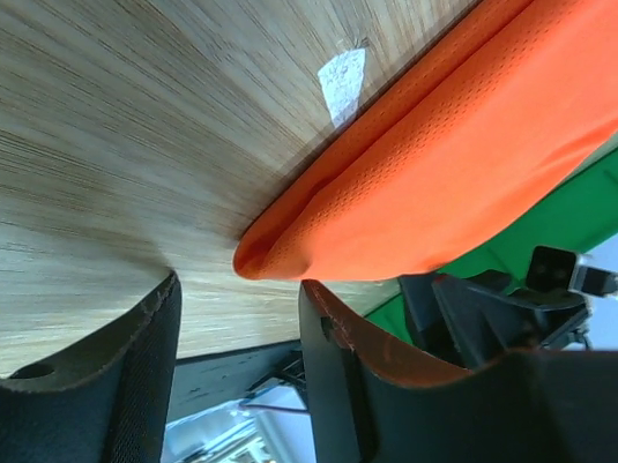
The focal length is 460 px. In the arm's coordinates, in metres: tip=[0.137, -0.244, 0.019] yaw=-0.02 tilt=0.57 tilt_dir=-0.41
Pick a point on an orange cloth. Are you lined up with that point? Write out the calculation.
Orange cloth: at (511, 101)
Where the gripper would land: (222, 259)
Gap right in the image ≈ 0.082 m
Gap up in the image ≈ 0.049 m
Image right, in the arm's axes = (cos(yaw), sin(yaw)) = (cos(-0.02), sin(-0.02)) = (1.000, -0.020)
Image up, in the arm's axes = (-sin(yaw), cos(yaw)) = (0.020, 1.000)
Move = gap right * image right + gap up * image up = 0.082 * (1.000, -0.020) + 0.049 * (0.020, 1.000) = (0.083, 0.047) m
Goal = tip + move = (0.137, -0.244) + (0.083, 0.047) = (0.220, -0.197) m
Distance to move = sqrt(0.083^2 + 0.047^2) = 0.095 m
Lined up (within 0.02 m)? 0.095 >= 0.02, so no
